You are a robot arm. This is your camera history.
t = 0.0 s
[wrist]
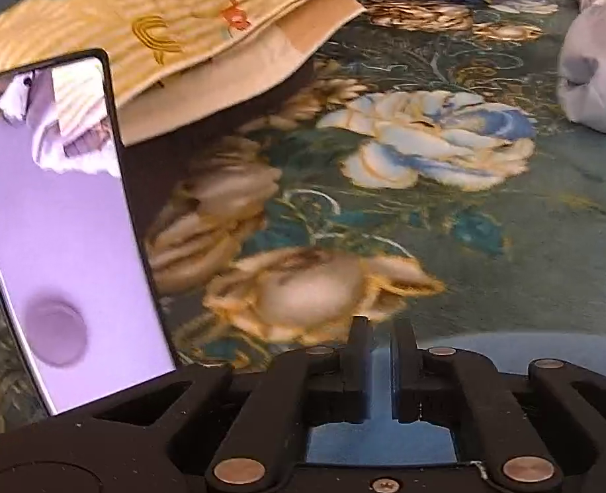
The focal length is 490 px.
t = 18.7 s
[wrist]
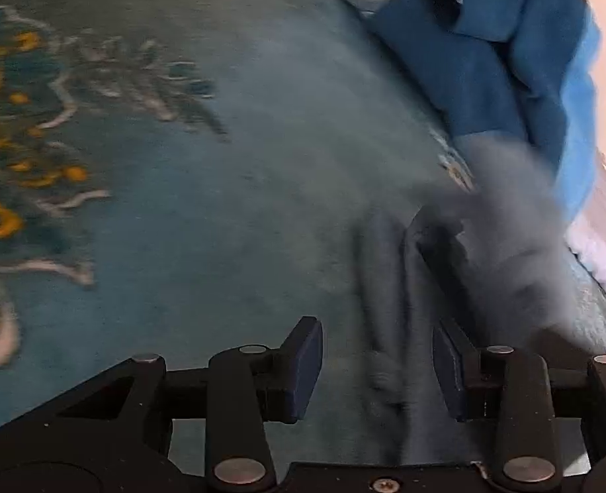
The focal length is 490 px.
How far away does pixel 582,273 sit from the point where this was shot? around 25.0 inches
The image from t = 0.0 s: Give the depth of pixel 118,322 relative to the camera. around 8.2 inches
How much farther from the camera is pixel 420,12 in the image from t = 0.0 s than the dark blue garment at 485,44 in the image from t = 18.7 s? 10.0 inches
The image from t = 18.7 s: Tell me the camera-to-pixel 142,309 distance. around 6.9 inches
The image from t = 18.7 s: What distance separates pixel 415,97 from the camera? around 20.1 inches
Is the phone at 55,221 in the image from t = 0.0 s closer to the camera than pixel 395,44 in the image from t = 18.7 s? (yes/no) yes
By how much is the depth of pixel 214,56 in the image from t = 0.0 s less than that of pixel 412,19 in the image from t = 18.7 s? 4.3 inches
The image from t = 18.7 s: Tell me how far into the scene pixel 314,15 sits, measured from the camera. around 17.2 inches
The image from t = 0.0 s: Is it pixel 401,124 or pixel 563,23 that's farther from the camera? pixel 563,23
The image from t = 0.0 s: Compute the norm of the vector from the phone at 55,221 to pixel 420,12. around 28.7 inches
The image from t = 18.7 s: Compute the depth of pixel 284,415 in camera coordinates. around 3.8 inches
